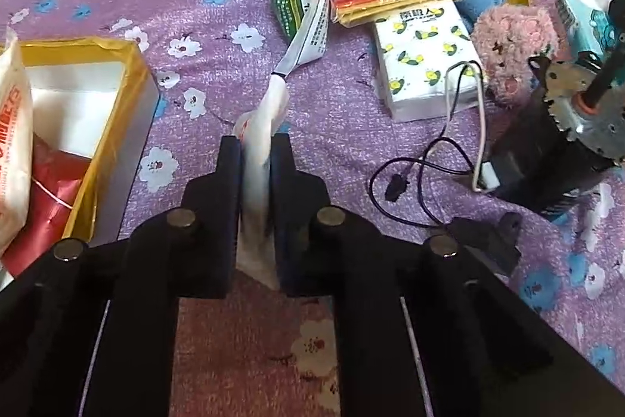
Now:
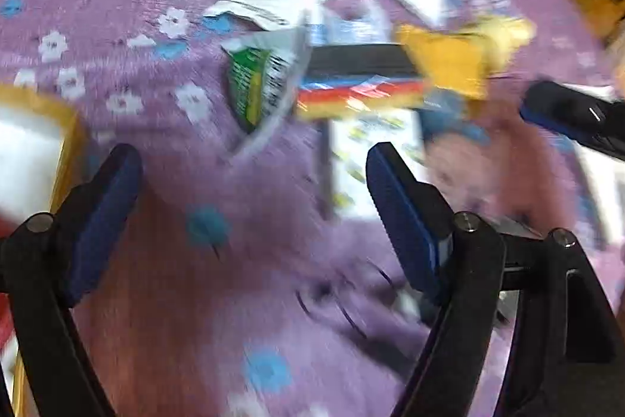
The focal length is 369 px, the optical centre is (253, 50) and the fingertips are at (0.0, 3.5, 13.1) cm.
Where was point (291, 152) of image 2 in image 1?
[344, 63]
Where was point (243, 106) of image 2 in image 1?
[288, 25]
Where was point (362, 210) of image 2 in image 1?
[418, 89]
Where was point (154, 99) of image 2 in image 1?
[210, 41]
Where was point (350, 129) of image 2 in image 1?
[393, 25]
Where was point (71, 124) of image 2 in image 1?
[131, 52]
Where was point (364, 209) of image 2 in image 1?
[419, 87]
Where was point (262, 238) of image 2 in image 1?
[323, 138]
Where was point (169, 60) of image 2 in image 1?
[219, 6]
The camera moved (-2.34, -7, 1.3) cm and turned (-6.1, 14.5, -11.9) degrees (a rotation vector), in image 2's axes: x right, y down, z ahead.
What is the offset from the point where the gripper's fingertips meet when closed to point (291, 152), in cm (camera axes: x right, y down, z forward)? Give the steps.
Match in image 1: (344, 63)
Lens distortion: small
With the camera's turn undone = (344, 63) rotated by (6.1, -14.5, 11.9) degrees = (249, 32)
Disparity in y = 32 - 152 = -120 px
Pixels from centre = 32 - 50 = -18 px
Depth = (focal length · move down - pixels from centre · move ahead) / disparity = (369 · (-7) - (-18) · 1.3) / (-120) = (-2583 - (-23.4)) / (-120) = -2559.6 / (-120) = 21.3 cm
Right of the camera = (x - centre x) · depth / focal length = (291 - 253) · 21.3 / 369 = 2.2 cm
Down from the camera = (y - centre y) · depth / focal length = (152 - 50) · 21.3 / 369 = 5.9 cm
From the fingertips = (right, down, depth) - fingertips = (2.2, 5.9, 21.3) - (0.0, 3.5, 13.1) = (2.2, 2.4, 8.2) cm
Between the fingers? no
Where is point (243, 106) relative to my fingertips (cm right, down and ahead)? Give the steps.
Match in image 1: (288, 25)
Lens distortion: small
With the camera's turn undone = (288, 25) rotated by (6.1, -14.5, 11.9) degrees = (203, -17)
Disparity in y = -17 - 106 = -123 px
Pixels from centre = -17 - 50 = -67 px
Depth = (focal length · move down - pixels from centre · move ahead) / disparity = (369 · (-7) - (-67) · 1.3) / (-123) = (-2583 - (-87.1)) / (-123) = -2495.9 / (-123) = 20.3 cm
Right of the camera = (x - centre x) · depth / focal length = (243 - 253) · 20.3 / 369 = -0.6 cm
Down from the camera = (y - centre y) · depth / focal length = (106 - 50) · 20.3 / 369 = 3.1 cm
From the fingertips = (right, down, depth) - fingertips = (-0.6, 3.1, 20.3) - (0.0, 3.5, 13.1) = (-0.6, -0.4, 7.2) cm
Between the fingers? no
